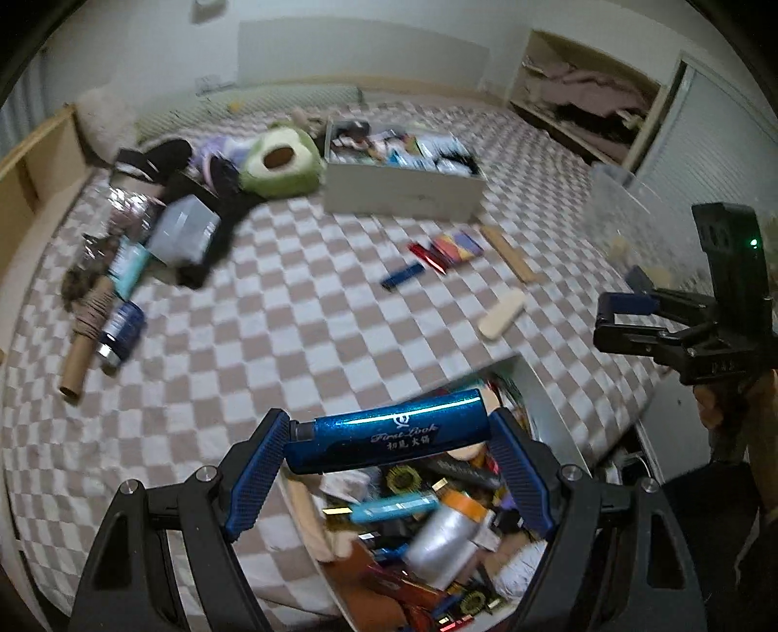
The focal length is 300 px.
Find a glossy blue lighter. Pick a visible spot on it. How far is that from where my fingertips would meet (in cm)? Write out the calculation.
Where the fingertips would meet: at (385, 410), depth ≈ 13.1 cm
Glossy blue lighter: at (419, 429), depth ≈ 11.2 cm
Ahead = object depth - fingertip depth = 11.2 - 13.1 = -1.9 cm
Right of the fingertips ≈ 1.3 cm
Down from the fingertips ≈ 0.3 cm
Total distance = sqrt(ahead^2 + right^2 + down^2) = sqrt((-1.9)^2 + 1.3^2 + 0.3^2) = 2.3 cm
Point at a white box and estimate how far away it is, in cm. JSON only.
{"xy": [355, 189], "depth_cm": 49.7}
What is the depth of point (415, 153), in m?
0.564
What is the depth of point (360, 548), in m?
0.225
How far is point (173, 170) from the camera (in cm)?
47.1
